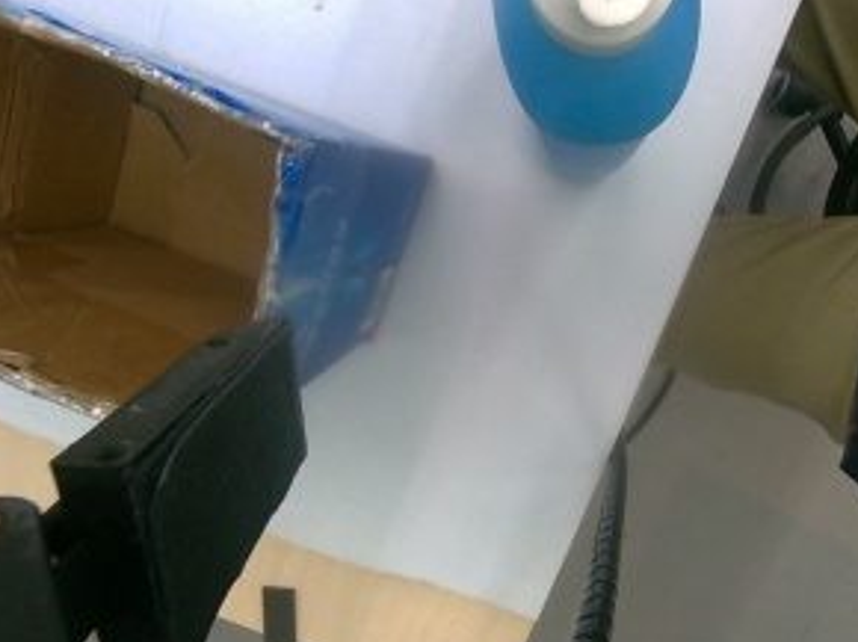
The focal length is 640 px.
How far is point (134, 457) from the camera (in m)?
0.061
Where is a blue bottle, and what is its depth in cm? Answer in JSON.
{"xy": [599, 72], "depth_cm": 14.6}
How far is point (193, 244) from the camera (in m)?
0.342
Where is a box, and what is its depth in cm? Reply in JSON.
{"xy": [122, 211], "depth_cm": 34.2}
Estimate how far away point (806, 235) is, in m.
0.483
